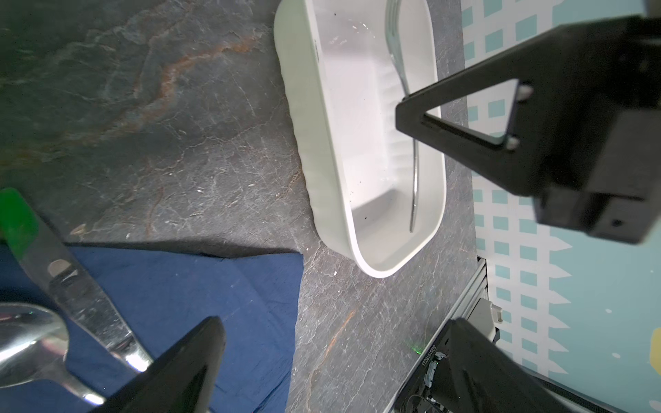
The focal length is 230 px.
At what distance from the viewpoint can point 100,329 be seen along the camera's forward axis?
0.130m

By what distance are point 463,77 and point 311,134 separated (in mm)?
103

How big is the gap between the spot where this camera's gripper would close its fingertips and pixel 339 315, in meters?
0.175

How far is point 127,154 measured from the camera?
13.6cm

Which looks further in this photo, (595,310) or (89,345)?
(595,310)

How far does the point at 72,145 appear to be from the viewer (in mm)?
122

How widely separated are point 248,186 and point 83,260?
99 mm

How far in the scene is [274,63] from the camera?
19.4 cm

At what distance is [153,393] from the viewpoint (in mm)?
61

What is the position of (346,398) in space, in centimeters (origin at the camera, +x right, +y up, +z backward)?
(1.4, -21.7, -26.8)

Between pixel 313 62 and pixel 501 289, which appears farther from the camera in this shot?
pixel 501 289

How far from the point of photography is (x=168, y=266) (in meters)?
0.146

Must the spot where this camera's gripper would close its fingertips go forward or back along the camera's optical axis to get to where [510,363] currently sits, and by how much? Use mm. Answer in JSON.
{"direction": "back", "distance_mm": 25}

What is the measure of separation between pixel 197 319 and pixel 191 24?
18.6 centimetres

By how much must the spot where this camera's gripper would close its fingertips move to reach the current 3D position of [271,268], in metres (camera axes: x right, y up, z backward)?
(-0.051, -0.002, -0.097)

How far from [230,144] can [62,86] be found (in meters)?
0.085

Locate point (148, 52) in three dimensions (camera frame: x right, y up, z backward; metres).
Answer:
(-0.114, 0.084, -0.141)

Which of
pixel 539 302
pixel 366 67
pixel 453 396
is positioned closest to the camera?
pixel 366 67

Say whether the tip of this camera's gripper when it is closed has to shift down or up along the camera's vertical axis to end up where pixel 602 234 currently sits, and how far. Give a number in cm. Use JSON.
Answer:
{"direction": "up", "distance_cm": 3.9}

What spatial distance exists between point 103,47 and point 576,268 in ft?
2.381

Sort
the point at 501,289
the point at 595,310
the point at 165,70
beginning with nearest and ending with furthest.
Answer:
the point at 165,70, the point at 595,310, the point at 501,289

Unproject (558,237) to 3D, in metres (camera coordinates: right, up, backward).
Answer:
(0.453, -0.072, -0.467)

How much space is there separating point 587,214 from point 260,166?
0.622 feet

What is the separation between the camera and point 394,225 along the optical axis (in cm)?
28.0

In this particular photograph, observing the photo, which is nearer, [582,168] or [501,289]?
[582,168]

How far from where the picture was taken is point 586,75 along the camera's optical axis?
85 millimetres

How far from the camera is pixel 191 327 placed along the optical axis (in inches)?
6.19
